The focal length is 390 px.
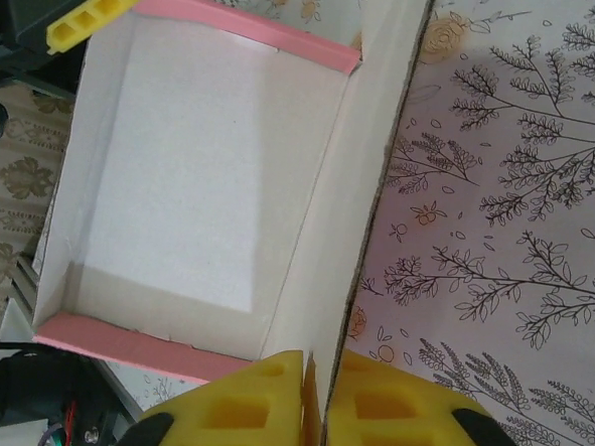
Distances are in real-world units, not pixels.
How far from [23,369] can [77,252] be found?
230 millimetres

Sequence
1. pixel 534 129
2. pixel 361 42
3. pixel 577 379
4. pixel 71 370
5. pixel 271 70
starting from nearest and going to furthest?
pixel 577 379, pixel 534 129, pixel 271 70, pixel 361 42, pixel 71 370

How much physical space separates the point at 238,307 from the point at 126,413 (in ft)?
0.646

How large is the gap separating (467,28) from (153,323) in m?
0.244

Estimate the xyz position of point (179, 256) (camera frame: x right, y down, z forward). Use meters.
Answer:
(-0.070, 0.020, 0.235)

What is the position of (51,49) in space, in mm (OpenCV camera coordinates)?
(-118, -83, 188)

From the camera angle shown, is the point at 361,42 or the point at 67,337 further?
the point at 361,42

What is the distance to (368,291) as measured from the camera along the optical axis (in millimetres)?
213

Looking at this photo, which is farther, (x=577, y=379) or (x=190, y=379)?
(x=190, y=379)

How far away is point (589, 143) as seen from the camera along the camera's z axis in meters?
0.157

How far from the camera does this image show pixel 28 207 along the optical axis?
63.5 cm

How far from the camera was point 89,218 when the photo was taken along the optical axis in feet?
0.748

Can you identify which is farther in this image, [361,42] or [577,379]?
[361,42]

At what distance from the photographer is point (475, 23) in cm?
19.8

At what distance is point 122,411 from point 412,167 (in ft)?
1.089

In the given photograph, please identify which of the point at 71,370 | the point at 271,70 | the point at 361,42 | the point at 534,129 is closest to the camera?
the point at 534,129

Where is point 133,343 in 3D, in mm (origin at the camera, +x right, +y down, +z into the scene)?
(-97, 71, 233)

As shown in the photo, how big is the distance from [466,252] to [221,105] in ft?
0.496

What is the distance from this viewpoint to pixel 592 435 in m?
0.142

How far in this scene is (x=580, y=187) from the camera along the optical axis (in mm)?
156

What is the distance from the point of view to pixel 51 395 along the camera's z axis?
384 millimetres

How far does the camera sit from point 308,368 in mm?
79

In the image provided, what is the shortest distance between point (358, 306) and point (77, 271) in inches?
6.53
